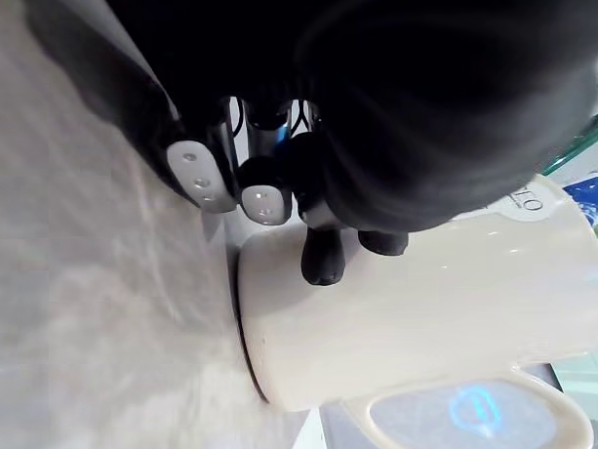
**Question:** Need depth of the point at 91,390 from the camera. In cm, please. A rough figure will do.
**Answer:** 7

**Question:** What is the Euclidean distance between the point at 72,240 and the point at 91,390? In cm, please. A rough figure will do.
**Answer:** 4

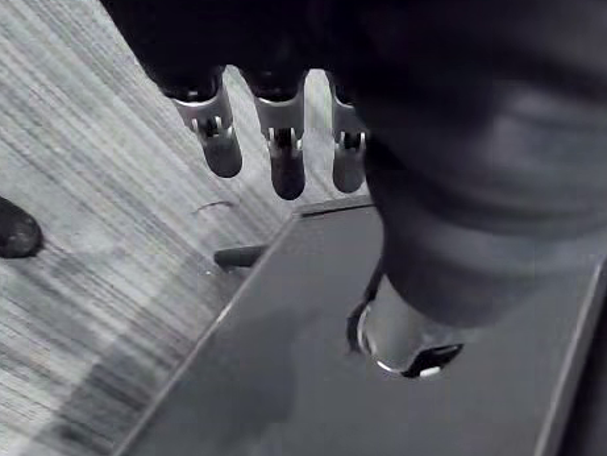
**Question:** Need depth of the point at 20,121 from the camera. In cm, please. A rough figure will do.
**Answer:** 53

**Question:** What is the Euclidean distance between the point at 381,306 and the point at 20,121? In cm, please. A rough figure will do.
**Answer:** 57

